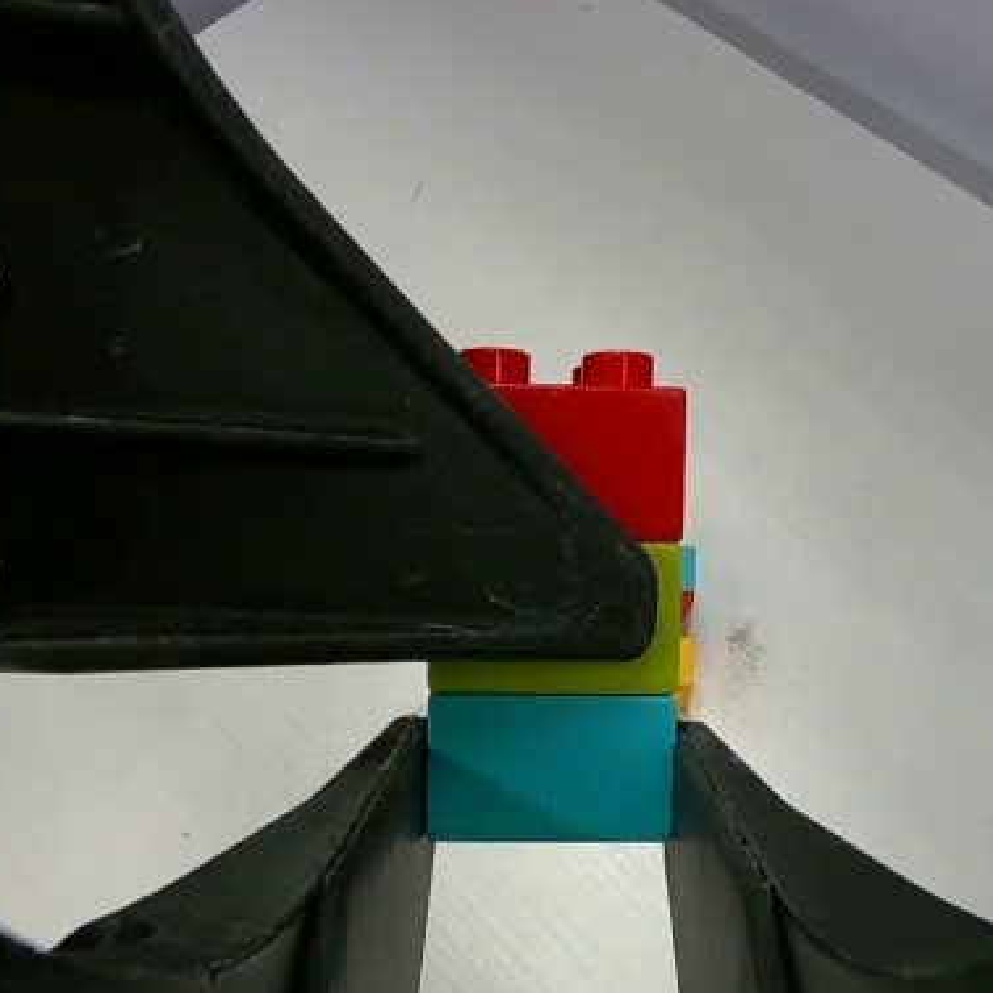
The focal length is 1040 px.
| the cyan lego at (524, 765) estimated length | 3.0 cm |
| the cyan lego at (524, 765)_width | 1.8 cm |
| the lime green lego at (652, 673) depth estimate | 12.8 cm |
